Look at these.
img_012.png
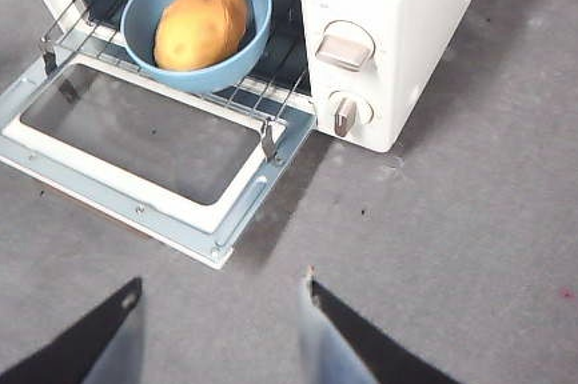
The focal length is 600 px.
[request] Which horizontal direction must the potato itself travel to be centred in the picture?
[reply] right
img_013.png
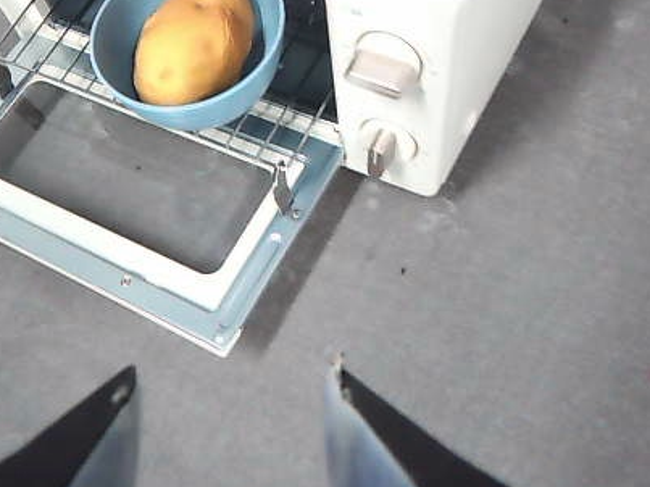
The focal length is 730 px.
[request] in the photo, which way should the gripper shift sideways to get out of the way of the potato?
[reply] right
